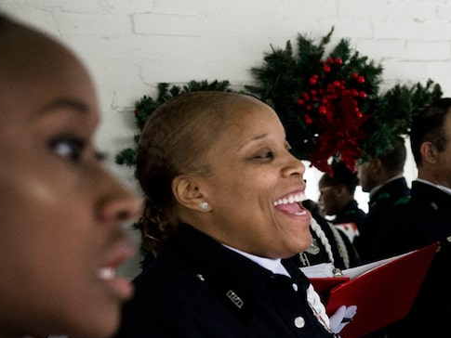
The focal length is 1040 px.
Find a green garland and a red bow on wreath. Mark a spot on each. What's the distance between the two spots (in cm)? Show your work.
Green garland: at (317, 101), depth ≈ 272.7 cm
Red bow on wreath: at (334, 116), depth ≈ 274.3 cm
Difference in the image plane ≈ 5.7 cm
Depth difference = 274.3 − 272.7 = 1.6 cm
Total distance = √(difference in the image plane² + depth difference²) = √(5.7² + 1.6²) = 5.9 cm
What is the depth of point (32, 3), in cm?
253.9
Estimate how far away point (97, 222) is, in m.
1.109
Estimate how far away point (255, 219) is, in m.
1.577
